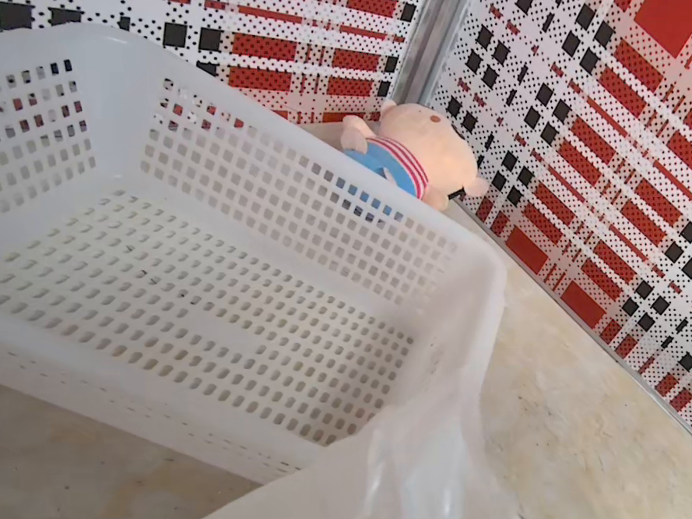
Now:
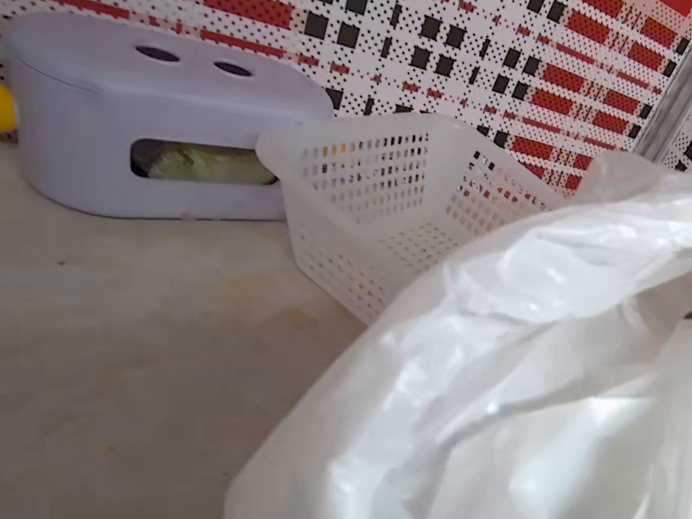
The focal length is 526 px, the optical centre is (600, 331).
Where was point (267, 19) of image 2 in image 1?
out of view
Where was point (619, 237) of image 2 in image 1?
moved
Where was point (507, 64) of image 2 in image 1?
out of view
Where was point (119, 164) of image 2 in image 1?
out of view
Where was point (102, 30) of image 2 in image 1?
out of view
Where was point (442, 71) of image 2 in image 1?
out of view
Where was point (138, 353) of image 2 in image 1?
out of view
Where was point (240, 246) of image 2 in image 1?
out of view
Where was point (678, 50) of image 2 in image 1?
out of view
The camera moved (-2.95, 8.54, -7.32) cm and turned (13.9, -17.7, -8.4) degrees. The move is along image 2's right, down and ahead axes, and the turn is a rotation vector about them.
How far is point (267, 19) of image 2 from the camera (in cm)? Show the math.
Same point in image 1: out of view, so can't triangulate
Estimated depth ≈ 48.8 cm
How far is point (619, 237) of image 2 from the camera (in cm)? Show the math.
Same point in image 1: it moved, so can't triangulate
Estimated depth ≈ 10.7 cm
